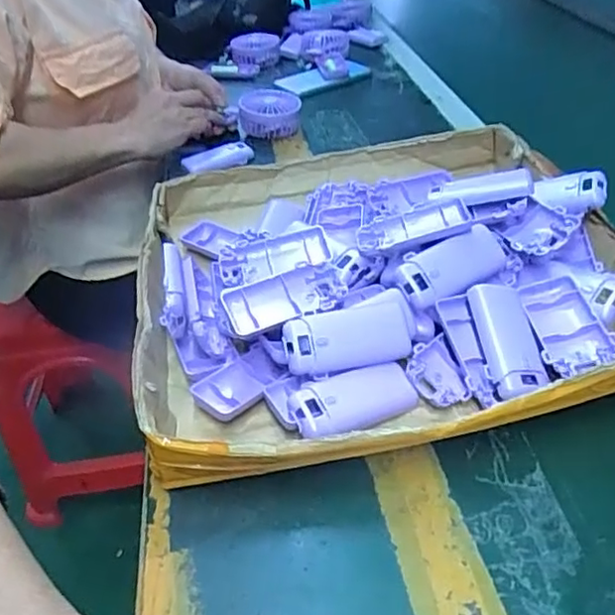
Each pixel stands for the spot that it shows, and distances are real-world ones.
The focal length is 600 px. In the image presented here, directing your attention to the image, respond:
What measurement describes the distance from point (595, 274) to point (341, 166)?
310 millimetres

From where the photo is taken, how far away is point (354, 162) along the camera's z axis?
2.310ft

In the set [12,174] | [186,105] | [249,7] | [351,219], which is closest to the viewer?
[351,219]

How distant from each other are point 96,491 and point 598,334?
1038mm

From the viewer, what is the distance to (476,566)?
1.207ft

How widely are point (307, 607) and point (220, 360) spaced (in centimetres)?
20.1

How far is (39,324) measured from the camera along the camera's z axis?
3.393ft

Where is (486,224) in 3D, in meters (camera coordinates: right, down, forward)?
(0.155, -0.072, 0.523)

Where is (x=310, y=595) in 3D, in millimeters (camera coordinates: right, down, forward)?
(2, 170, 361)

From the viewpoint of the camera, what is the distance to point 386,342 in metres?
0.45

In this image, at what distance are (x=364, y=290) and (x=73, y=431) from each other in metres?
1.31

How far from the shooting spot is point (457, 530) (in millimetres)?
384

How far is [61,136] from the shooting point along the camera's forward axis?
70.4cm

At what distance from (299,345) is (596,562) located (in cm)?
23.0

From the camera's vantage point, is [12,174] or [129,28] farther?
[129,28]

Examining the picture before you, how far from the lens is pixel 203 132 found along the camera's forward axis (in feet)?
2.77

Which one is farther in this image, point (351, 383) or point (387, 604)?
point (351, 383)

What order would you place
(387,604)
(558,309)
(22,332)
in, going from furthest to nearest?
(22,332) → (558,309) → (387,604)

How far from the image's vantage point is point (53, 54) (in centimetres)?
70.9

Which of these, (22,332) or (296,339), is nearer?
(296,339)

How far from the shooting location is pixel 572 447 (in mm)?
426

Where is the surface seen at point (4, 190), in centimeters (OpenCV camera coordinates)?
(-35.7, -13.7, 69.7)

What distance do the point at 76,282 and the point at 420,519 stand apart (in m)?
0.67
